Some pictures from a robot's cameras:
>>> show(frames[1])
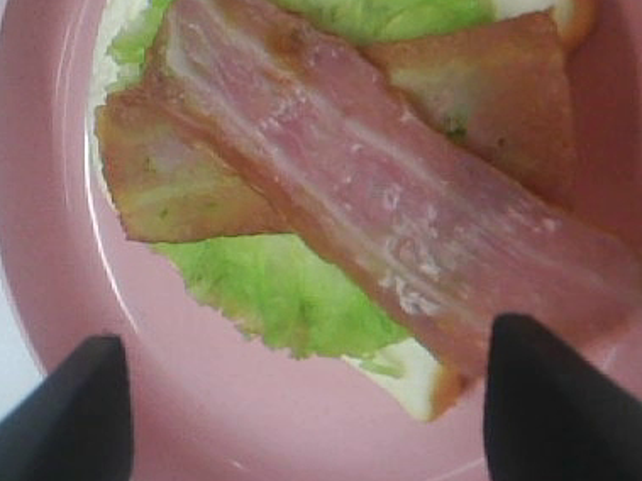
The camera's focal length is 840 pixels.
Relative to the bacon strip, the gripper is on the left.
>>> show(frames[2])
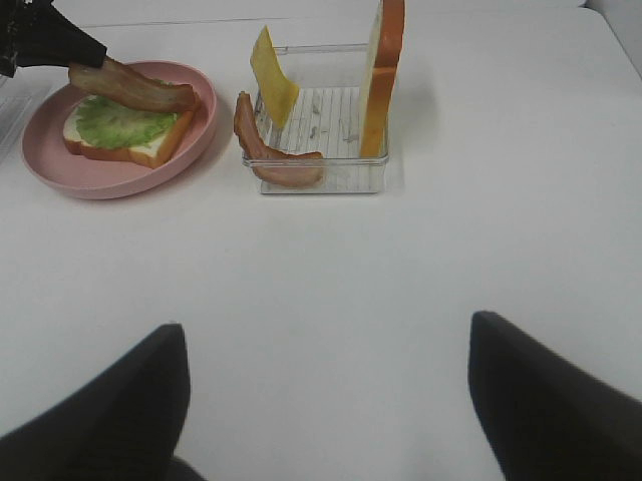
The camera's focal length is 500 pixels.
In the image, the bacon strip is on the left.
